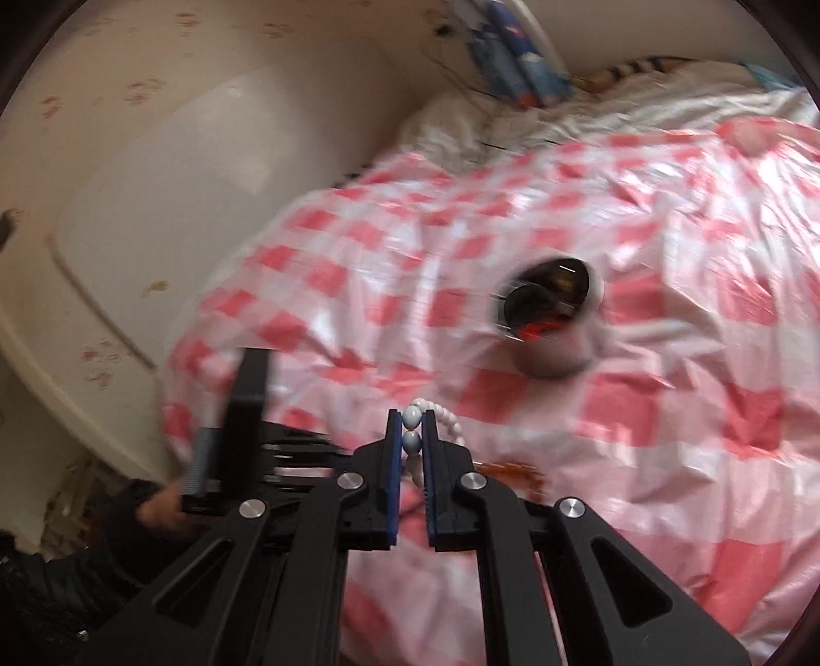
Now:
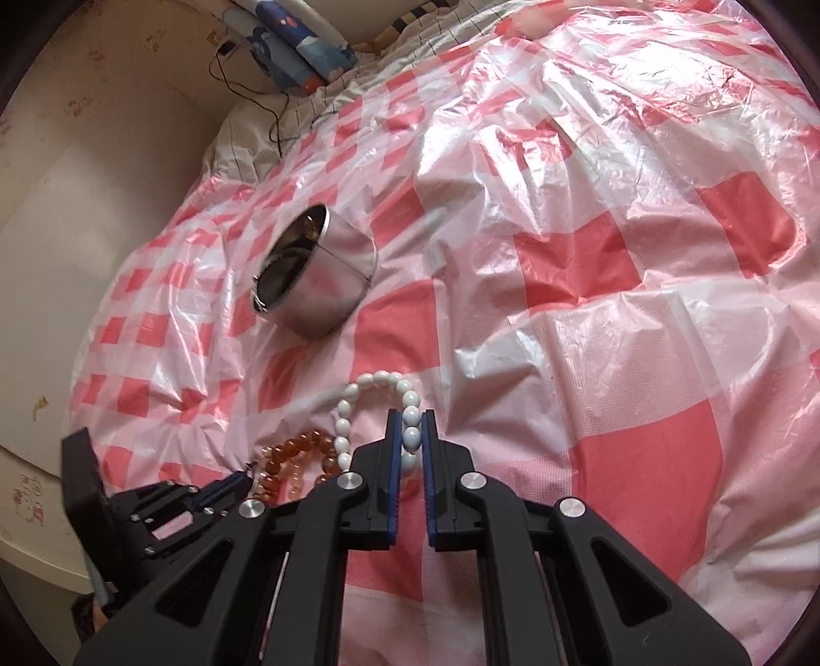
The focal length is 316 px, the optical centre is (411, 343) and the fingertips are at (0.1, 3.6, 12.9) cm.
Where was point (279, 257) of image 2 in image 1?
[522, 286]
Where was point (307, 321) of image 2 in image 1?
[547, 363]
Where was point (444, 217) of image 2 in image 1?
[683, 332]
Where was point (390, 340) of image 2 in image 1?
[619, 413]
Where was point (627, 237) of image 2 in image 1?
[786, 413]
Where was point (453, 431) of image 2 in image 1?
[653, 501]
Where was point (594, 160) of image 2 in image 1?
[787, 338]
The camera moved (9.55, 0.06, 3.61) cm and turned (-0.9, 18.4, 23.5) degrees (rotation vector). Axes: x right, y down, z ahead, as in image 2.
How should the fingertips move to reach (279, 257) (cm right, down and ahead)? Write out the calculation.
In image 1: (522, 286)
Lens distortion: too large to triangulate
Estimated depth ≈ 25.2 cm
Right of the camera ≈ -11.6 cm
Down from the camera ≈ -7.5 cm
From the fingertips = (right, down, depth) - fingertips = (-11.6, -7.5, 25.2) - (0.1, 3.6, 12.9) = (-11.7, -11.1, 12.3) cm
Between the fingers? no
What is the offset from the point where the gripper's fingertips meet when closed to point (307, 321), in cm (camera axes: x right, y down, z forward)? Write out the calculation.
In image 1: (547, 363)
Lens distortion: too large to triangulate
Estimated depth ≈ 20.9 cm
Right of the camera ≈ -7.2 cm
Down from the camera ≈ -1.5 cm
From the fingertips = (right, down, depth) - fingertips = (-7.2, -1.5, 20.9) - (0.1, 3.6, 12.9) = (-7.3, -5.1, 8.0) cm
Between the fingers? no
